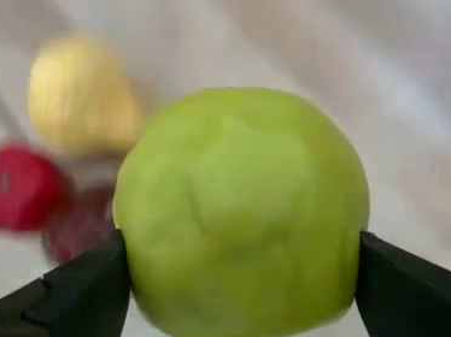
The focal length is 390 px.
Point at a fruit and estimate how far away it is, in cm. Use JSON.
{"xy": [242, 200], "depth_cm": 8.3}
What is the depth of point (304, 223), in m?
0.086
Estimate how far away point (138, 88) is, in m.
0.292
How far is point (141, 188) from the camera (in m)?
0.093
